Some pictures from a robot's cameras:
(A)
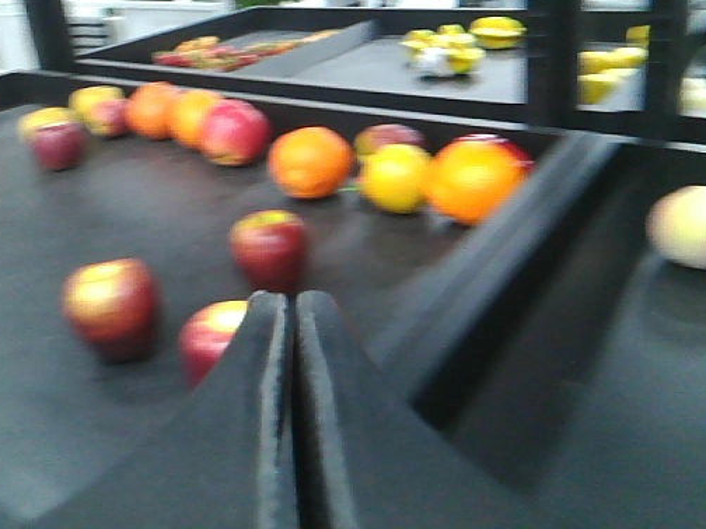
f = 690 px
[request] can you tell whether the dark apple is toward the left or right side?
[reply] left
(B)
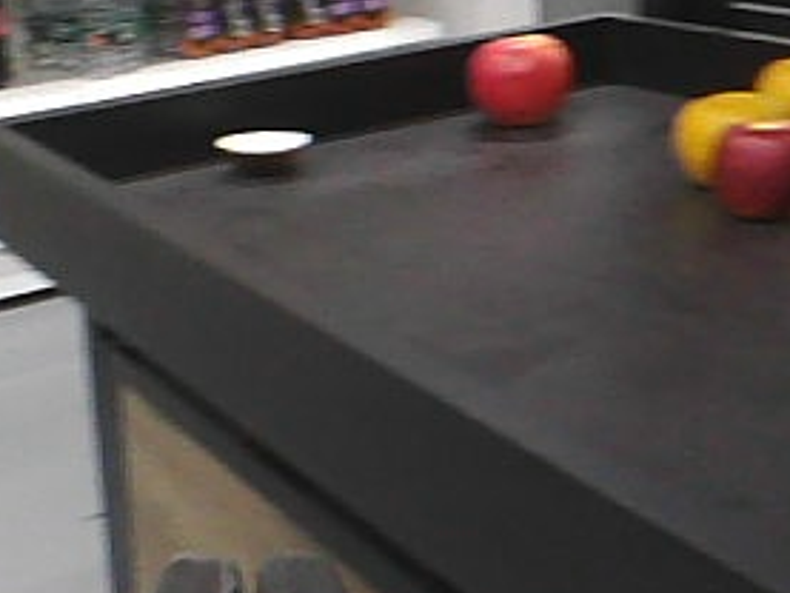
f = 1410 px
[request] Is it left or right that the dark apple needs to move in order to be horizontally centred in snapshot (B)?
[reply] left
